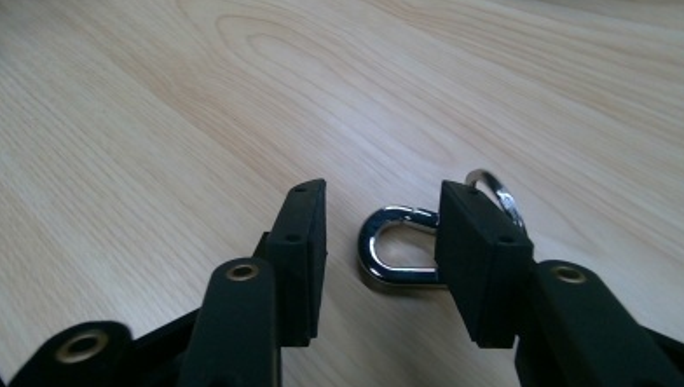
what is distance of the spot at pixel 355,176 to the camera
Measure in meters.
0.126 meters.
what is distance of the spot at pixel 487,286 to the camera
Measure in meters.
0.069 meters.
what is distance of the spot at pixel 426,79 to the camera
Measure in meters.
0.142 meters.
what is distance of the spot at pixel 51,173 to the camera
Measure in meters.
0.141 meters.
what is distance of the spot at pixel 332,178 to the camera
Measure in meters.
0.126 meters.
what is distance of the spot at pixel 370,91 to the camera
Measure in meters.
0.142 meters.
